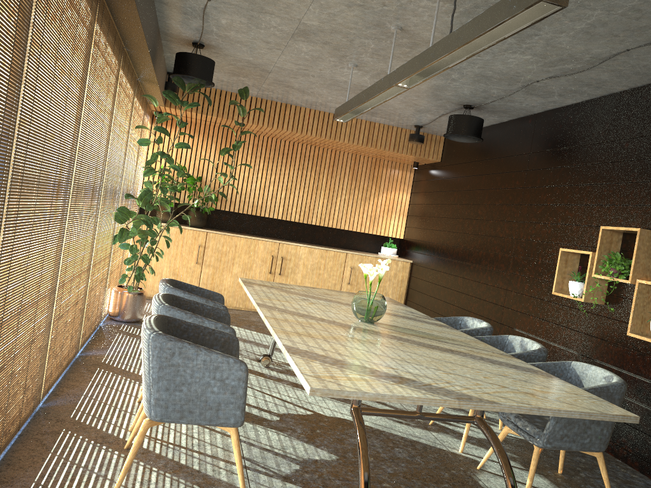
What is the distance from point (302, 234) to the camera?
34.9 feet

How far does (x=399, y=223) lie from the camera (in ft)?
35.6

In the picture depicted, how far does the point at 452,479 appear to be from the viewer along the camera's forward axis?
160 inches

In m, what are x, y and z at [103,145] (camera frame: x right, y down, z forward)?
(-2.05, -0.91, 5.22)

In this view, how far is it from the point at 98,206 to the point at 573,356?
16.5 ft

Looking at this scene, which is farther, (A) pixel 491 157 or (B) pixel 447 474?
(A) pixel 491 157

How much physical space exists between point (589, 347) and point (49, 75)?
5.25m

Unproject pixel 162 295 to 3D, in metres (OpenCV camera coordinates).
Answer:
(-1.25, 0.39, 4.31)

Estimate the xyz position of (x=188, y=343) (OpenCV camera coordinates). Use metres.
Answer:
(-0.77, 0.56, 3.18)

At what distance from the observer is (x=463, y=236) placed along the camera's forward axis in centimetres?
855

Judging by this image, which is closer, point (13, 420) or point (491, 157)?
point (13, 420)

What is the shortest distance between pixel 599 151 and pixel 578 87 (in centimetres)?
70

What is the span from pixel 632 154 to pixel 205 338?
14.4ft

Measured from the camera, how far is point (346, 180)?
10536 mm

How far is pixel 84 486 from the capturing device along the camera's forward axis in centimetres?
318

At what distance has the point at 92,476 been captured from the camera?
330cm

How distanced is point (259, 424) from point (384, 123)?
20.2ft

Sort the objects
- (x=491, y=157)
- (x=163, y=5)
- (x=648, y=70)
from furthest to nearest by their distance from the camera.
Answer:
(x=491, y=157) > (x=163, y=5) > (x=648, y=70)

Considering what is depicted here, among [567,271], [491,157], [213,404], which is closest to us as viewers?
[213,404]

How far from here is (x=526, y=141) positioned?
7280mm

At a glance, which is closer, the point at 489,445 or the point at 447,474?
the point at 447,474

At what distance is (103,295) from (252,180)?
4155 mm

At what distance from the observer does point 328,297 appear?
5.85 m
